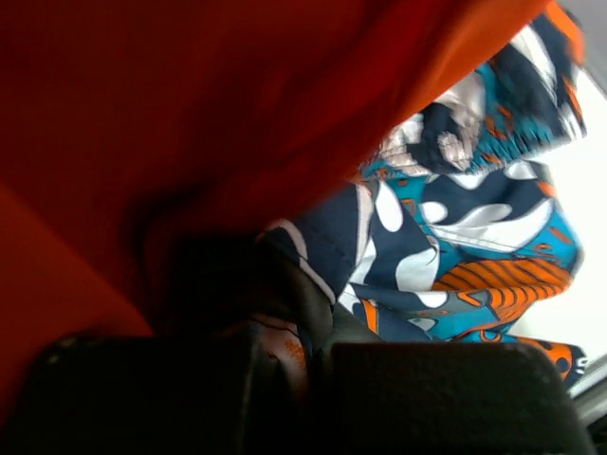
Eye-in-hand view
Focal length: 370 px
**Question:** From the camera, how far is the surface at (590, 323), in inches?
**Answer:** 13.8 in

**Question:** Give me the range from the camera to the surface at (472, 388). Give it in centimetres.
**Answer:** 3.0 cm

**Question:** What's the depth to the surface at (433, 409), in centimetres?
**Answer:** 2.9 cm

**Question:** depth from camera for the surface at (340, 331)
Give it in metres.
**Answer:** 0.082 m

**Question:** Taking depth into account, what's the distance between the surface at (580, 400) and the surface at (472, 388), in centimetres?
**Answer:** 42.6 cm

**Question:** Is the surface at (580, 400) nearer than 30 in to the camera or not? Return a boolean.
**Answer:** true

